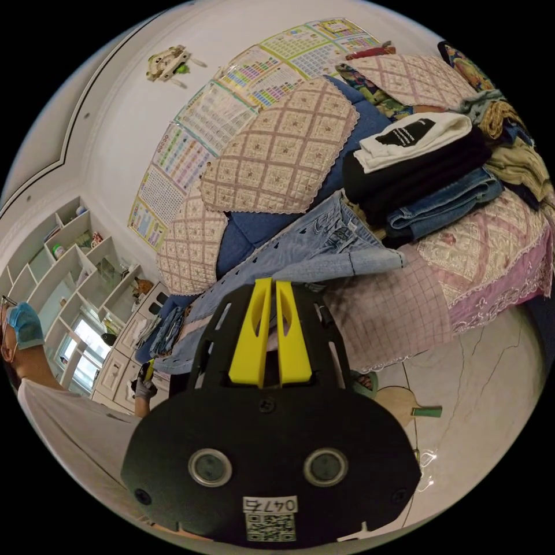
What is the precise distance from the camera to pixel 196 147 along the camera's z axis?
125.0cm

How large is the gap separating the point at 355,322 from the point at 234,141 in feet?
4.387

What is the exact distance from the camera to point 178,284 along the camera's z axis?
166.0 centimetres

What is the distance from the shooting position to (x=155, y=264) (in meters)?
2.257

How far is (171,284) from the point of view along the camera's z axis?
5.761ft

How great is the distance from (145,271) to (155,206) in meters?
1.203

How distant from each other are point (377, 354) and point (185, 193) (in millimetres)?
2236

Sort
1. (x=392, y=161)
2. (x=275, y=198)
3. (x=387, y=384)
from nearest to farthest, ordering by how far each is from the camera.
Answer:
(x=392, y=161), (x=387, y=384), (x=275, y=198)

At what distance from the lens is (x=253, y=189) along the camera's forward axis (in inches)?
39.39

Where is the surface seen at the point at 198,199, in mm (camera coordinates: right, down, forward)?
(-720, -717, 1222)

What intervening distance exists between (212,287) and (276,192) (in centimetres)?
105.8

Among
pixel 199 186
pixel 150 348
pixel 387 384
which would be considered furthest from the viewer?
pixel 150 348

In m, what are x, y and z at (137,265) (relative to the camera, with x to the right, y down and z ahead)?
(-2.413, -0.261, 2.135)

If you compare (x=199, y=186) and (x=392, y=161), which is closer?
(x=392, y=161)

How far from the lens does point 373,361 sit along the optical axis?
0.396m

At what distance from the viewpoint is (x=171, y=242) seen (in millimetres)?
1496

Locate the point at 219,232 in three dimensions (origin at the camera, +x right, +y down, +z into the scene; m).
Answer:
(-0.497, -0.400, 1.262)

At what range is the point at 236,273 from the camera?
1.212 metres

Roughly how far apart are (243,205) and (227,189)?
199 mm

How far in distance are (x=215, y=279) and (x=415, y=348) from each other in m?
1.495

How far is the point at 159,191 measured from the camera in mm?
1572

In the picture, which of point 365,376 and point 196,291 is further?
point 196,291

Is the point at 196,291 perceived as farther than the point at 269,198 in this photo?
Yes
